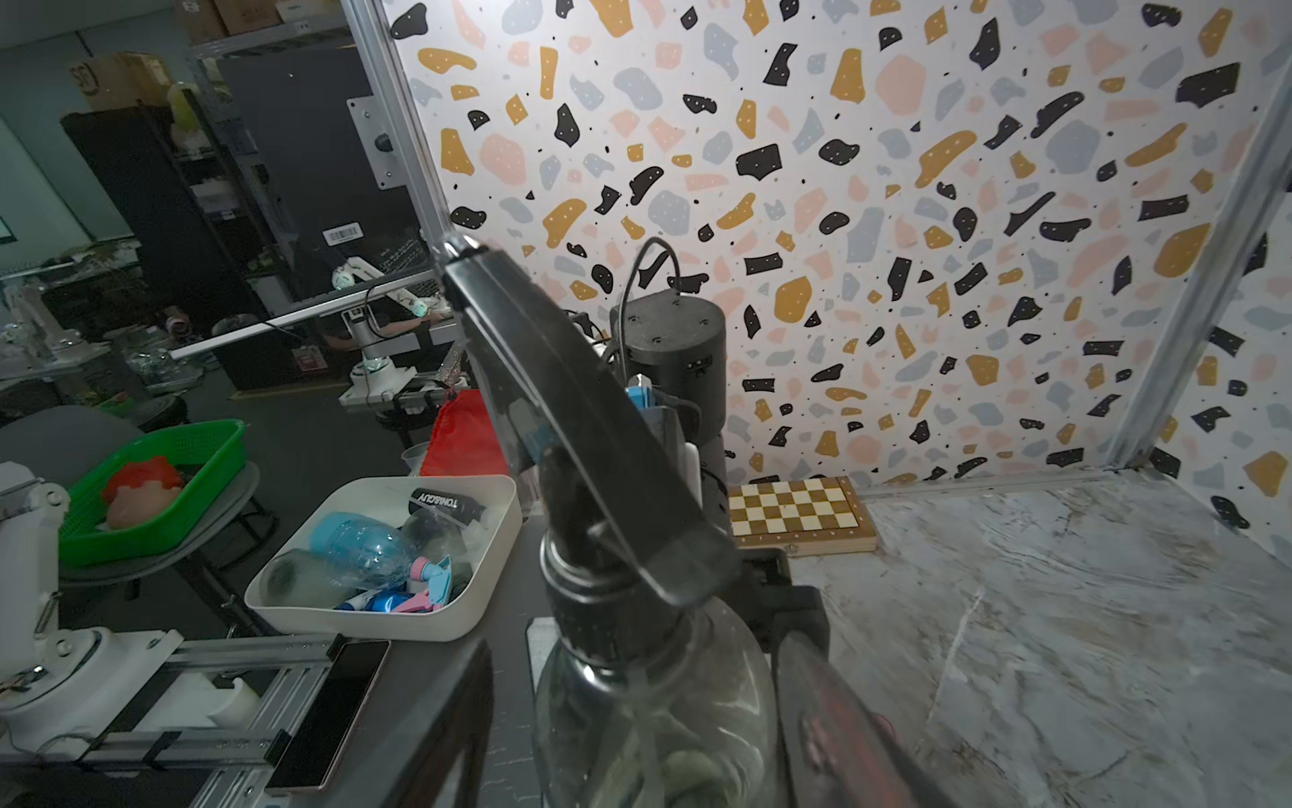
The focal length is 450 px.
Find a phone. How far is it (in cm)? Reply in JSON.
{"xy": [328, 707], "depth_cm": 57.3}
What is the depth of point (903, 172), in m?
0.585
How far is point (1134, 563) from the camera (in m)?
0.581
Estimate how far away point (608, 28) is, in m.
0.528
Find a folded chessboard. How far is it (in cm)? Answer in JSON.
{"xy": [796, 514], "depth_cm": 69.1}
